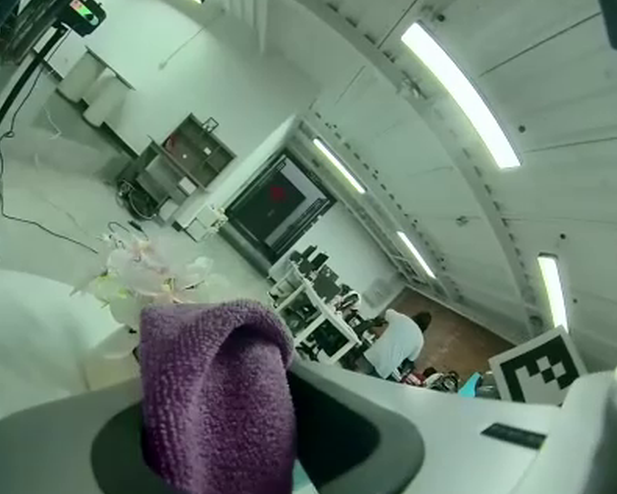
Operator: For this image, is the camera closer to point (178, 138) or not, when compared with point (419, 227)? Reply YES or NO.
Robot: YES.
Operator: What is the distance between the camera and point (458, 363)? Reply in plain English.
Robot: Around 3.83m.
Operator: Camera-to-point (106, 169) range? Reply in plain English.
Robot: 1.97m.
